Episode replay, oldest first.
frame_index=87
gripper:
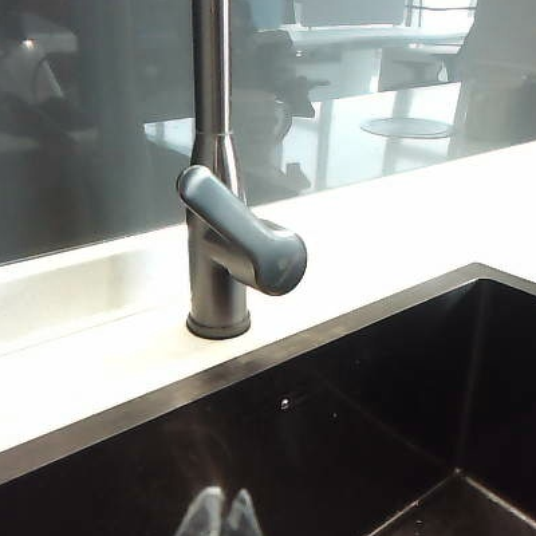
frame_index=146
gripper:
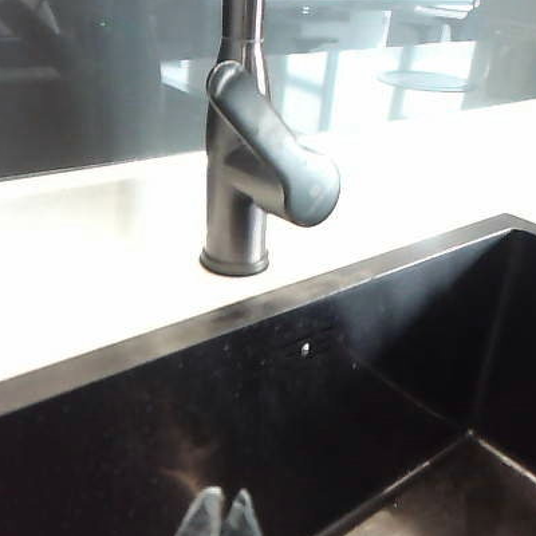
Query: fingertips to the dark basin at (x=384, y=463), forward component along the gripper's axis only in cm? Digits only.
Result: 28.9
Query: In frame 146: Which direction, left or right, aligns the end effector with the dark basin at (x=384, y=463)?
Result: right
